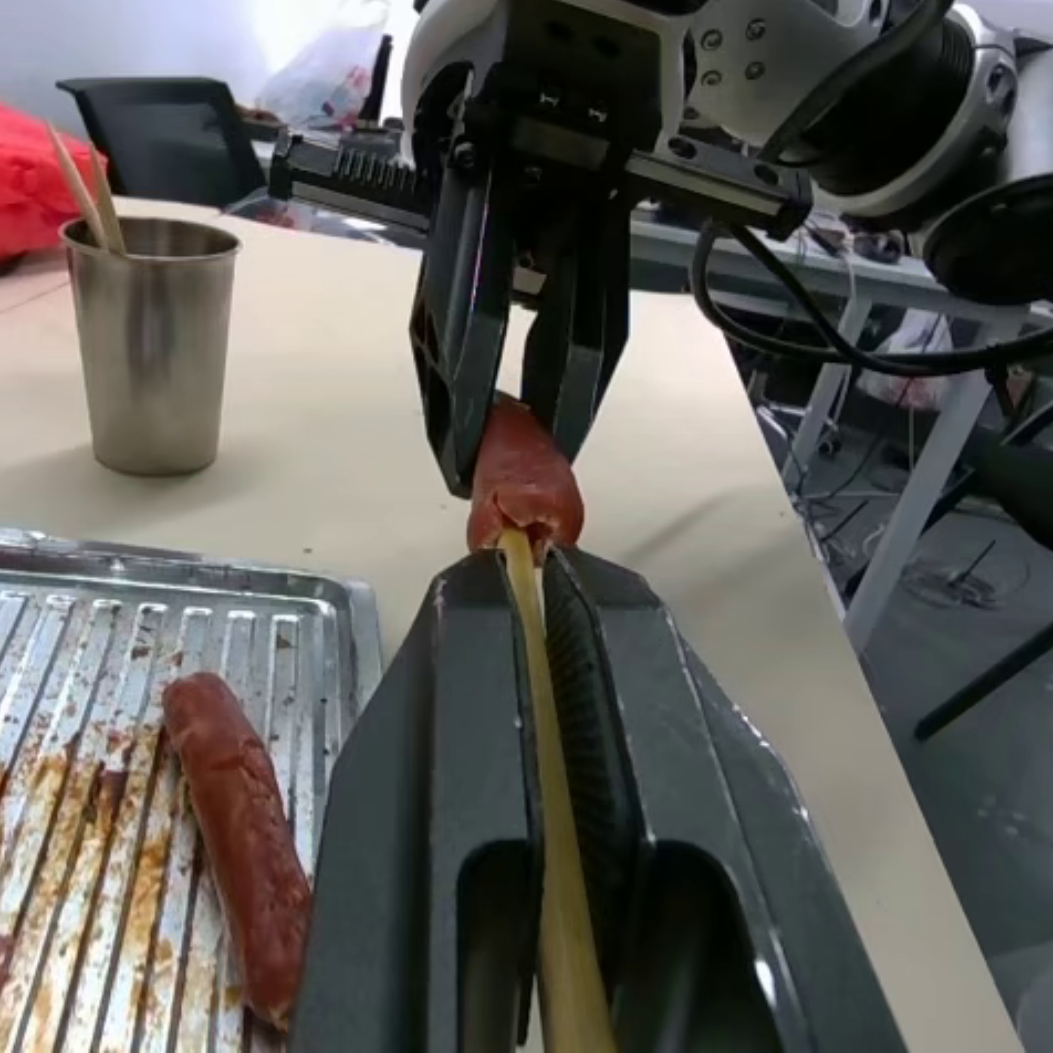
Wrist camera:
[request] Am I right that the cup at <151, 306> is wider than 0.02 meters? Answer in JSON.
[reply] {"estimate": true}
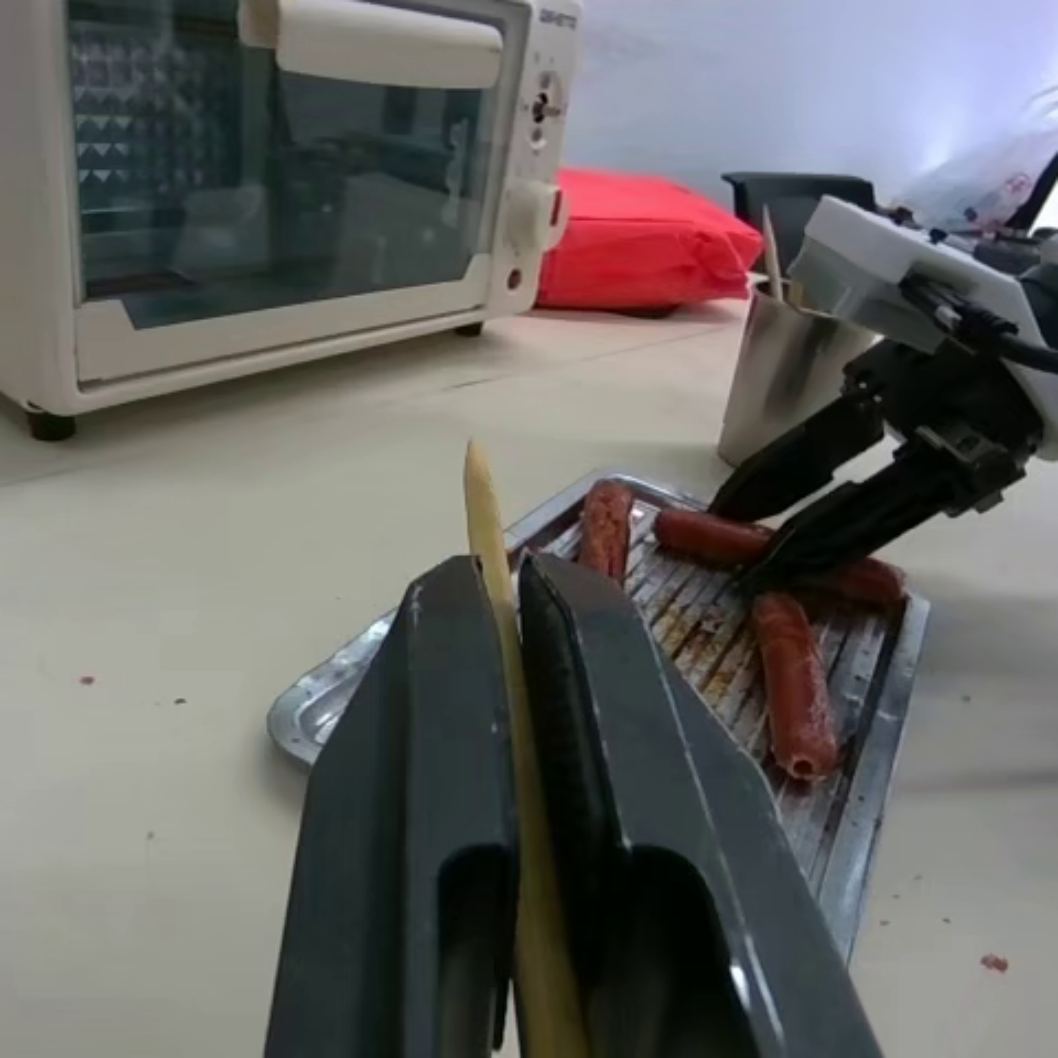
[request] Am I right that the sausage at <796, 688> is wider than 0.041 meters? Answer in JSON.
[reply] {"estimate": false}
